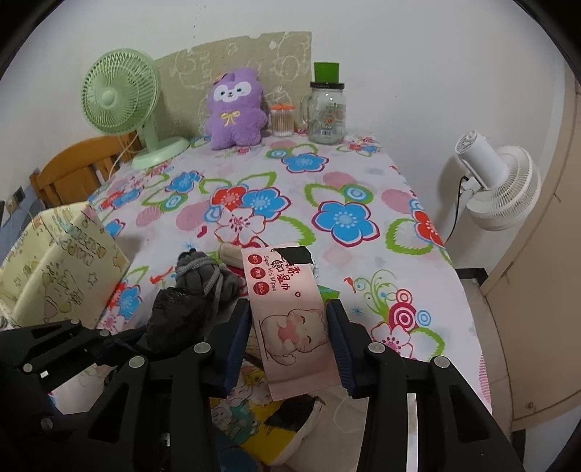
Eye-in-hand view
How much deeper does the spot at column 427, row 181 sit in the image than the table seen at column 363, row 174 in centimetres? Return JSON.
Answer: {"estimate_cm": 27.6}
How much deeper does the spot at column 152, row 135 sit in the image than the spot at column 401, row 284 in centimetres? Return JSON.
Answer: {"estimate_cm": 25.7}
How much deeper does the spot at column 144, row 153 sit in the image than the spot at column 379, row 413 in centimetres? Return JSON.
Answer: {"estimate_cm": 43.2}
